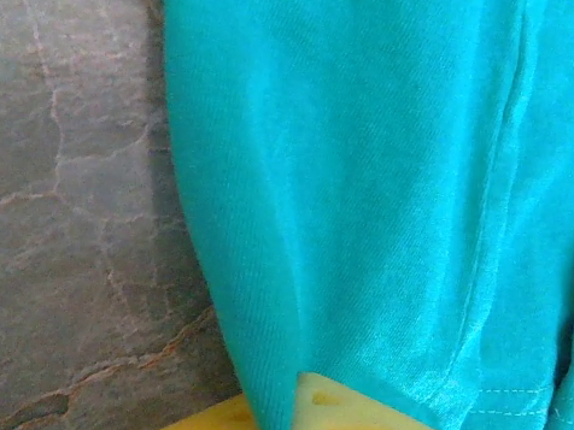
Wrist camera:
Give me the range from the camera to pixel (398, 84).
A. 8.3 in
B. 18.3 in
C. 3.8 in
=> C
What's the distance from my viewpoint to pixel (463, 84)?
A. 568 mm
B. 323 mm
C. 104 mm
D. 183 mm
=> C
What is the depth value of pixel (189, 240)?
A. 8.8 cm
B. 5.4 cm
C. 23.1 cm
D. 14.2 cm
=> A
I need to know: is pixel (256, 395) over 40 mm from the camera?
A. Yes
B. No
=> A
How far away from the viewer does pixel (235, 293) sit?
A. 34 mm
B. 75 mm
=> B
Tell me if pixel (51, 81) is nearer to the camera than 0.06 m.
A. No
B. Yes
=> A
